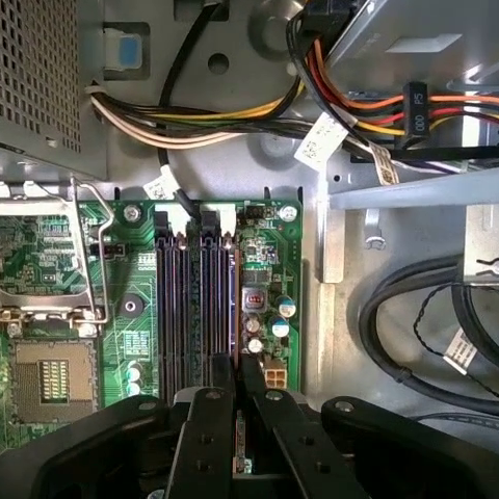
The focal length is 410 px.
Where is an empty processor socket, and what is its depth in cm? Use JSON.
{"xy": [49, 379], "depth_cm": 19.8}
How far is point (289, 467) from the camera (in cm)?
7.8
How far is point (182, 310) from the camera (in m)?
0.190
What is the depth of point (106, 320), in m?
0.192
